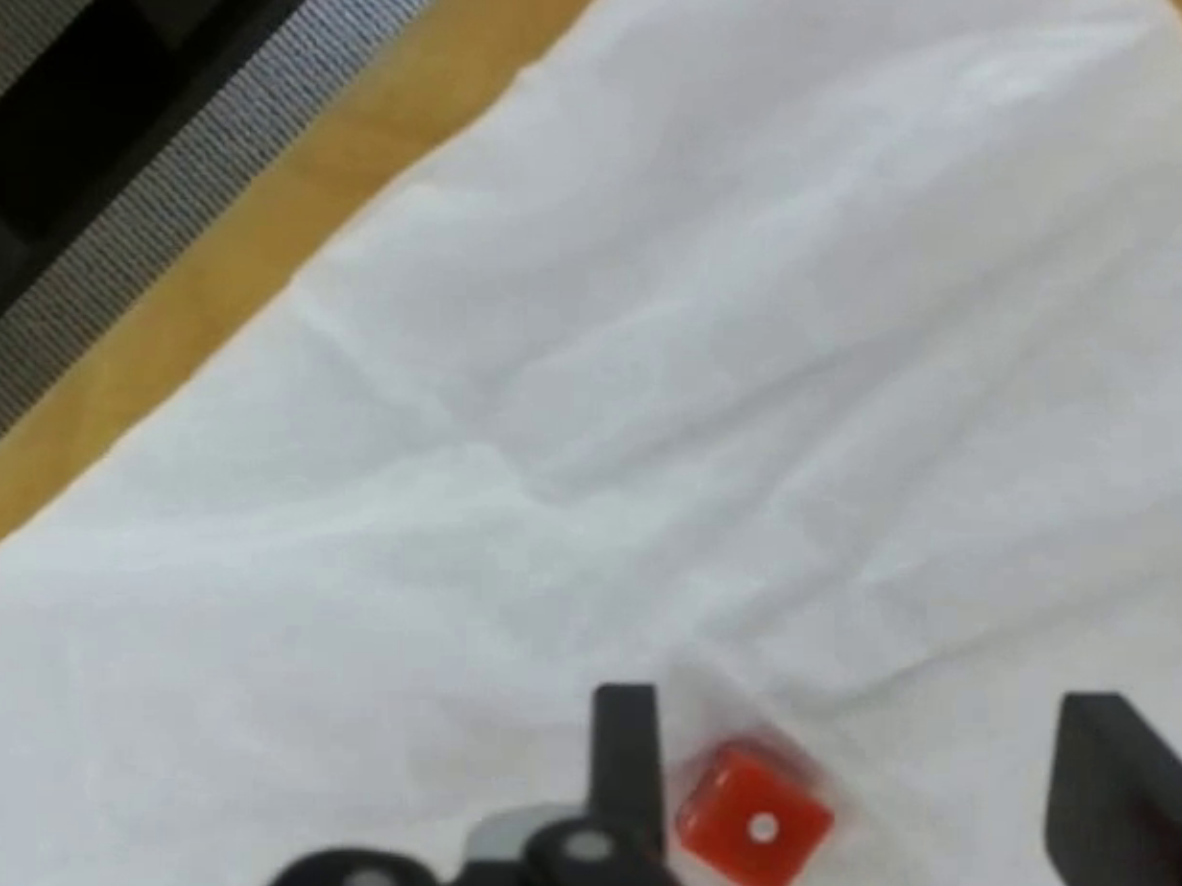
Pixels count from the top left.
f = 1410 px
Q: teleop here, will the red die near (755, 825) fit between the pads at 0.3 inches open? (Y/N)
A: N
